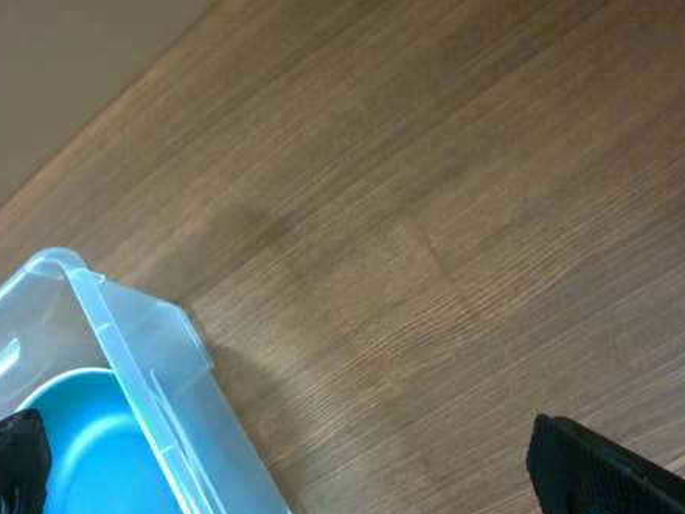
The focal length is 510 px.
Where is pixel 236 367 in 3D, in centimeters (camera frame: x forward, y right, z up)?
(39.9, -8.5, -8.8)

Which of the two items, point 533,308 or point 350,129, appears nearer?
point 533,308

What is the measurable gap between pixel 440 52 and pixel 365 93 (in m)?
0.066

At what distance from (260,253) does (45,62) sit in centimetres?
25.5

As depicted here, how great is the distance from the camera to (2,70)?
15.78 inches

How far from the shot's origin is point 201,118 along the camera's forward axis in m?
0.455

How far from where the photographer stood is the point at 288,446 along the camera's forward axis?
0.376m

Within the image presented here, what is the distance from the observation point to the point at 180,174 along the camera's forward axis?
450 millimetres

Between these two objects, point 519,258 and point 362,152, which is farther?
point 362,152

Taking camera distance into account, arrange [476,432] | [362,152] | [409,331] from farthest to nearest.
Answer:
[362,152] → [409,331] → [476,432]

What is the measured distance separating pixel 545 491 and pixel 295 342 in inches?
12.02

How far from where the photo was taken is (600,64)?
0.368 meters

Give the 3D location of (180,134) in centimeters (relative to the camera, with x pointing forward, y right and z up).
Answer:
(45.8, -15.1, 11.4)

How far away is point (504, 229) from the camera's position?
0.364 m

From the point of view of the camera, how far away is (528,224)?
14.18 inches

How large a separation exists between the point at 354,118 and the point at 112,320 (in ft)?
0.801

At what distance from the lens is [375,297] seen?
380mm

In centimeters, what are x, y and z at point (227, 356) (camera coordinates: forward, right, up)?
(40.4, -9.4, -8.1)

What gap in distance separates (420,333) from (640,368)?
0.136 meters

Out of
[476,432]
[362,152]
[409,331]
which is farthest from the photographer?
[362,152]

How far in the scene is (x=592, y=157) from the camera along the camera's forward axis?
357 millimetres

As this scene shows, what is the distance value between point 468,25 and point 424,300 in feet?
0.718

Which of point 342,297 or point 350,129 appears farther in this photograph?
point 350,129
